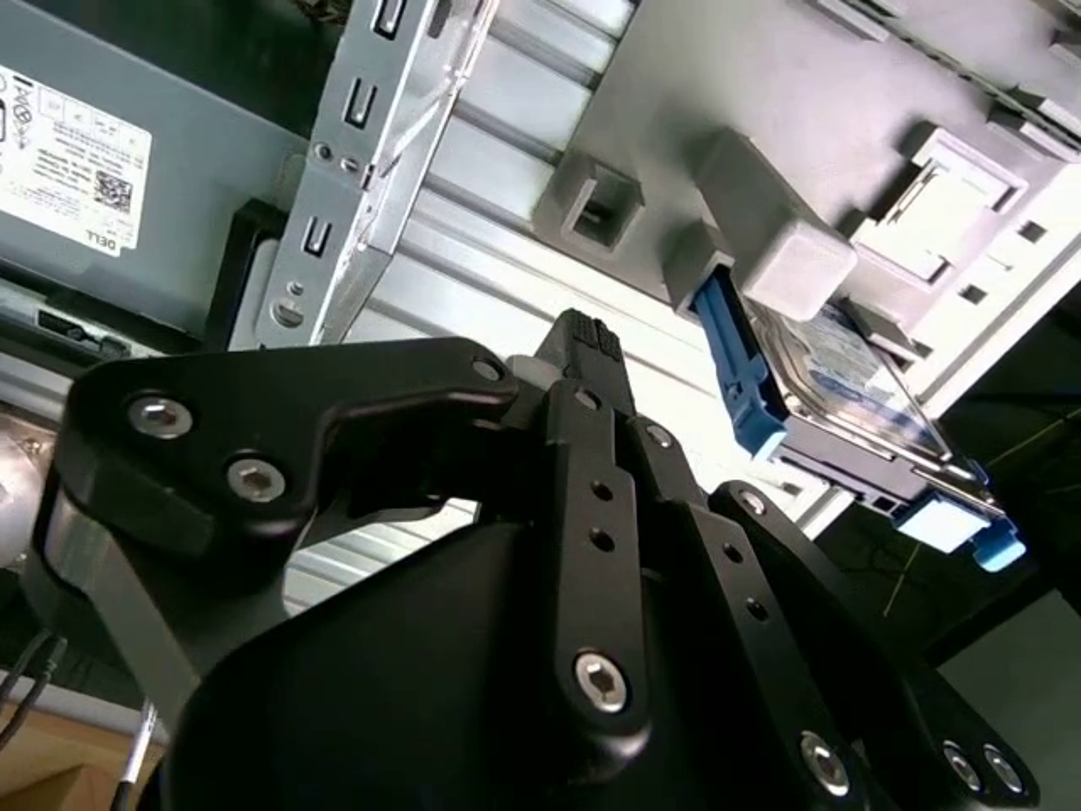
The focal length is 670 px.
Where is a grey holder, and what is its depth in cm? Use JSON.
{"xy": [744, 188], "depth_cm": 26.3}
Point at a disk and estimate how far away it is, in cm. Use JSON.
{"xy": [845, 381], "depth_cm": 27.1}
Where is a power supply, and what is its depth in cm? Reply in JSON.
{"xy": [68, 169], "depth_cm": 18.8}
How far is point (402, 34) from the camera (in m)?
0.152
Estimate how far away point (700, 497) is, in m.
0.115
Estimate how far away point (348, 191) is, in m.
0.173
